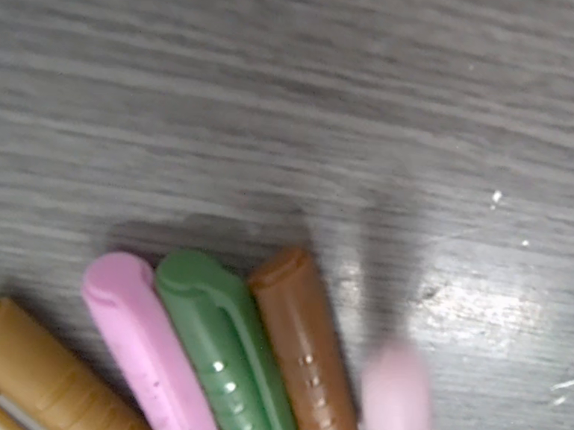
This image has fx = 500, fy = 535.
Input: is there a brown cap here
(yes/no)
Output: yes
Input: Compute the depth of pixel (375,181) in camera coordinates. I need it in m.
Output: 0.10 m
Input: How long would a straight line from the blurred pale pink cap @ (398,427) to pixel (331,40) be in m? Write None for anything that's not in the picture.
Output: 0.08 m
